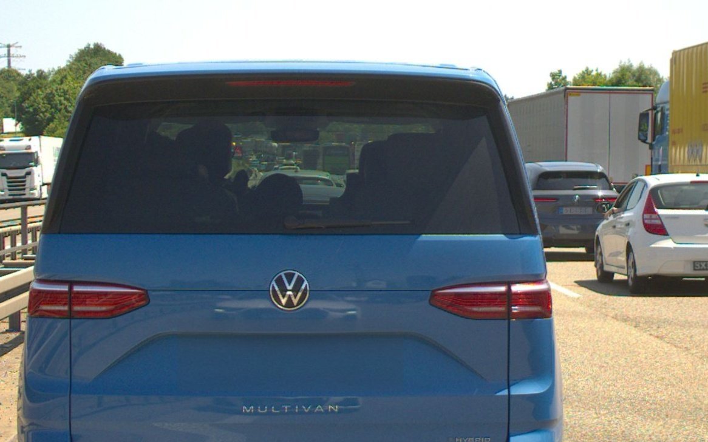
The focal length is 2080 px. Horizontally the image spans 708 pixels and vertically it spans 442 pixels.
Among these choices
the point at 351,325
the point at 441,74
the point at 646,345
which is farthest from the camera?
the point at 646,345

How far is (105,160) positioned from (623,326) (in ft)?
45.2

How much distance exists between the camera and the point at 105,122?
6.92 metres

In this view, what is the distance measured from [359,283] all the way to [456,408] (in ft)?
1.69

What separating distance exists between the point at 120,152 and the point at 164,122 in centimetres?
18

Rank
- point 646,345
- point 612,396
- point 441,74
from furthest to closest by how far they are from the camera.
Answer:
point 646,345 > point 612,396 > point 441,74

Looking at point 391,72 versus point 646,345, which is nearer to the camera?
point 391,72

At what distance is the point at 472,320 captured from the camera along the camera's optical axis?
6905 mm

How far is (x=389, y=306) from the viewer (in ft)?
22.3

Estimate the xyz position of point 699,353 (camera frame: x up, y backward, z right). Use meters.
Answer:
(-1.09, -17.32, 2.86)

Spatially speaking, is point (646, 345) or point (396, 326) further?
point (646, 345)

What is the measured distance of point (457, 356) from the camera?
6814mm

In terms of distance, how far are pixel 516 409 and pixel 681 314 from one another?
50.6 ft

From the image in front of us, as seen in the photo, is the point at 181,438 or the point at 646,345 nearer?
the point at 181,438

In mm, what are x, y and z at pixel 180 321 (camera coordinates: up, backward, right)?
(-327, -6800, -567)

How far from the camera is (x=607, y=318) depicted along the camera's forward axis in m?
21.1

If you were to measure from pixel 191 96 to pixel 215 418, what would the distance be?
1.06 meters

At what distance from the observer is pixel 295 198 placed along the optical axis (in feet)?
24.1

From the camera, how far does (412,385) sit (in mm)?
6830

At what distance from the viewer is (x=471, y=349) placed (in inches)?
268

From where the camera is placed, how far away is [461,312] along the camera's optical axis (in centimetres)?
688

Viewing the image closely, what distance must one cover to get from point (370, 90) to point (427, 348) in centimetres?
86

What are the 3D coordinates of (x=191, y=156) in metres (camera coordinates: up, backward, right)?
(0.23, -7.42, -0.58)
